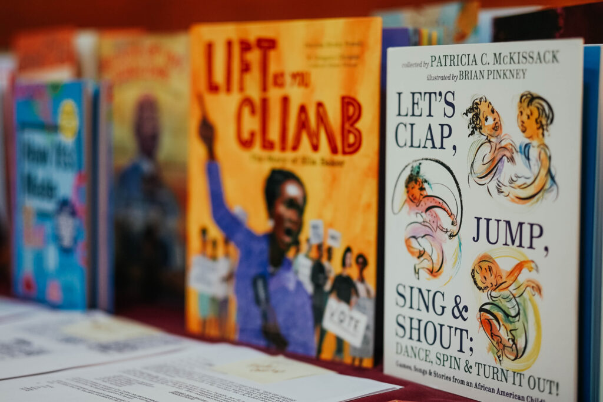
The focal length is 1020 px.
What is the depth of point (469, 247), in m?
0.749
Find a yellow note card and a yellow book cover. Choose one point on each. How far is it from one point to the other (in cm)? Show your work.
Yellow note card: pixel (270, 369), depth ≈ 80.8 cm
Yellow book cover: pixel (284, 186), depth ≈ 85.4 cm
Difference across the image ≈ 14.5 cm
Depth difference = 85.4 − 80.8 = 4.6 cm
Distance = √(difference across the image² + depth difference²) = √(14.5² + 4.6²) = 15.2 cm
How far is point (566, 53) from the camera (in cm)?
69.5
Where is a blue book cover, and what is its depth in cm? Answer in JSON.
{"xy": [50, 194], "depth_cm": 99.3}
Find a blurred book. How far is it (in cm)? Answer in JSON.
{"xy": [149, 159], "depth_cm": 105.0}
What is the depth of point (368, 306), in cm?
81.2
